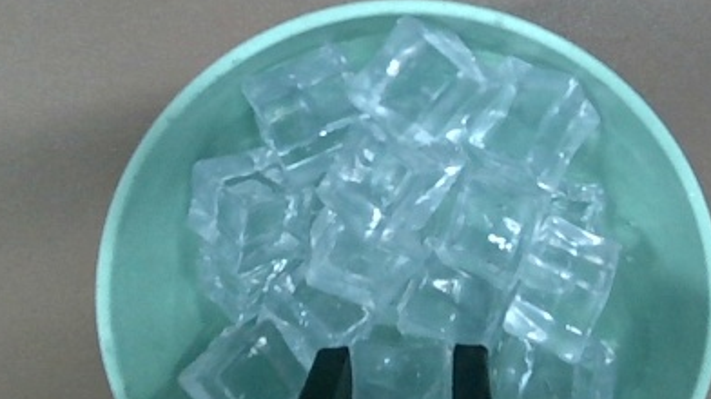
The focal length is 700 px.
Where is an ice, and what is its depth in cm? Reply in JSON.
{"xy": [570, 263], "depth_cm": 17.7}
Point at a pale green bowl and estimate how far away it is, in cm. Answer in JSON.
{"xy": [662, 318], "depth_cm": 16.6}
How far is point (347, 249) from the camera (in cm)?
17.5
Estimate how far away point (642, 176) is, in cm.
16.1
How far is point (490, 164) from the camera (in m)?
0.173
